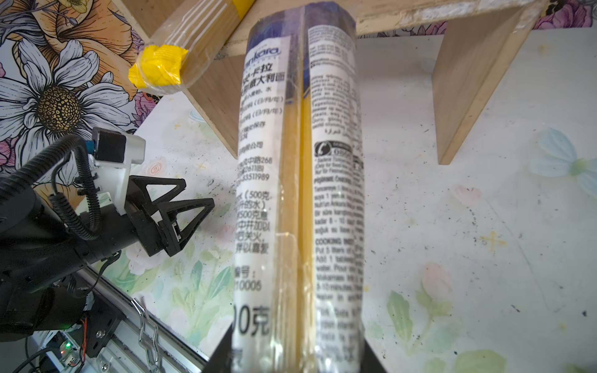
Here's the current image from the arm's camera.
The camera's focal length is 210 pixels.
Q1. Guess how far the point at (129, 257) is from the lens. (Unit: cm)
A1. Around 43.1 centimetres.

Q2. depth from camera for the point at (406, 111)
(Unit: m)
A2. It's roughly 0.396 metres from the lens.

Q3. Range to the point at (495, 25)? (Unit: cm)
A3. 20.0 centimetres from the camera.

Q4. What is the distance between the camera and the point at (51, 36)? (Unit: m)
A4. About 0.490 metres.

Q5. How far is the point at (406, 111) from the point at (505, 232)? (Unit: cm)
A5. It's about 23.9 centimetres.

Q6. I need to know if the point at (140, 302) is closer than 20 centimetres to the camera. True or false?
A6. false

